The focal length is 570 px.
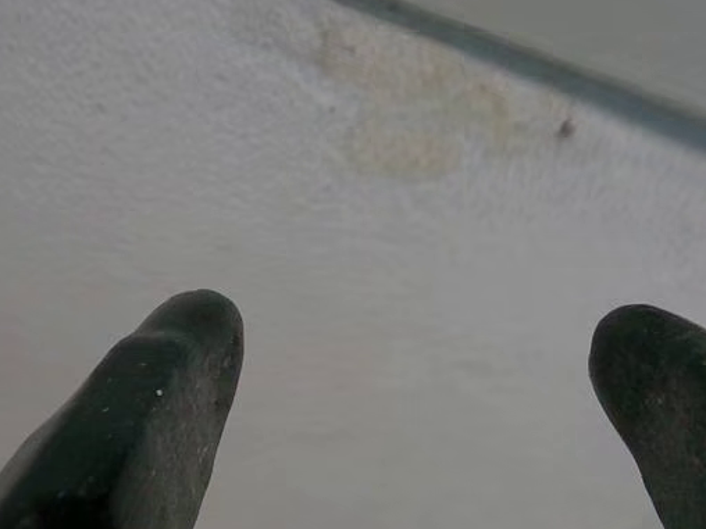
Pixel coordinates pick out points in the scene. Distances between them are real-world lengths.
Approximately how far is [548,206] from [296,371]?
126 millimetres

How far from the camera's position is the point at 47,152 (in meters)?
0.194

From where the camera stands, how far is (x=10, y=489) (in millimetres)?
57

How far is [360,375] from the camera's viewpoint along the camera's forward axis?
24.5 centimetres

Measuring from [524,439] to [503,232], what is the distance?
116 millimetres

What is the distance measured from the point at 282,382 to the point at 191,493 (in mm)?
173

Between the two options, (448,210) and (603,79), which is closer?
(603,79)

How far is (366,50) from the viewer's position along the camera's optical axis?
0.168 meters

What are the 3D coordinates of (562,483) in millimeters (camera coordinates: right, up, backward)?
(107, -112, -278)

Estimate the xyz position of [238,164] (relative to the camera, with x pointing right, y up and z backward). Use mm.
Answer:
(-38, 34, -192)

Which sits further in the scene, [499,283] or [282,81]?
[499,283]

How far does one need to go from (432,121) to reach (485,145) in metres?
0.019

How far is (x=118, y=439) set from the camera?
6.1cm

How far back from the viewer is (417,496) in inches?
11.49

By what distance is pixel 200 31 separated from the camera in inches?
6.61

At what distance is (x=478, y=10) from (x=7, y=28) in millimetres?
139

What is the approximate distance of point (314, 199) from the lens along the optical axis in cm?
19.8

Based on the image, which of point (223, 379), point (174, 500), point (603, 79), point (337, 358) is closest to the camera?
point (174, 500)

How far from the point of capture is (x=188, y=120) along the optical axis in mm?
184

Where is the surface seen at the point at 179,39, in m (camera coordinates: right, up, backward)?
(-0.051, 0.067, -0.170)

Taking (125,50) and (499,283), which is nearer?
(125,50)

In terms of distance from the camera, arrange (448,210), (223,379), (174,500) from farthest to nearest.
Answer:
(448,210)
(223,379)
(174,500)

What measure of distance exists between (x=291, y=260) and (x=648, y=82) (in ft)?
0.436
